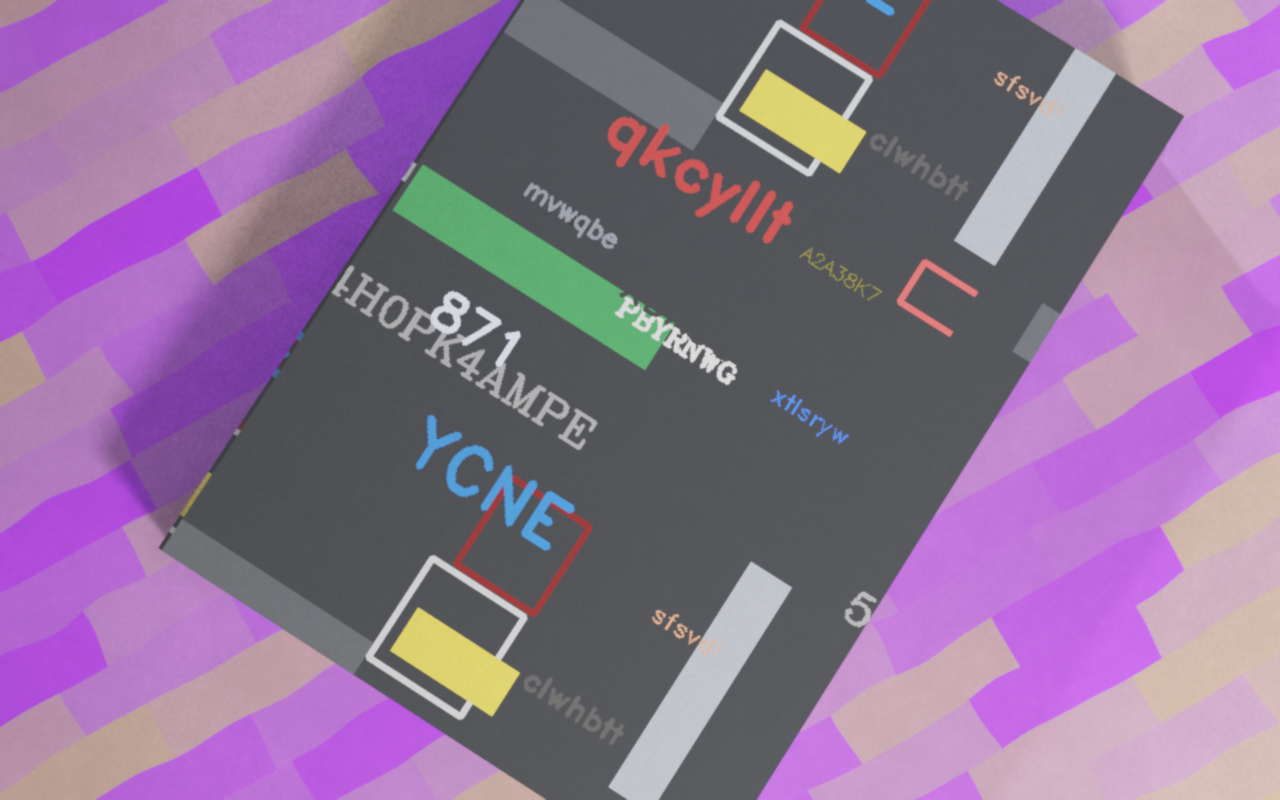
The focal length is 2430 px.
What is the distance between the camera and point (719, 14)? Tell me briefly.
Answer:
The depth of point (719, 14) is 47.2 cm.
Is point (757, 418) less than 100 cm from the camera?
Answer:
Yep
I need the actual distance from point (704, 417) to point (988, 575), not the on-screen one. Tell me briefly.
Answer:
The 3D distance between point (704, 417) and point (988, 575) comes to 6.7 cm.
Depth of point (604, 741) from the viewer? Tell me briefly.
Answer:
The camera's distance to point (604, 741) comes out to 45.7 cm.
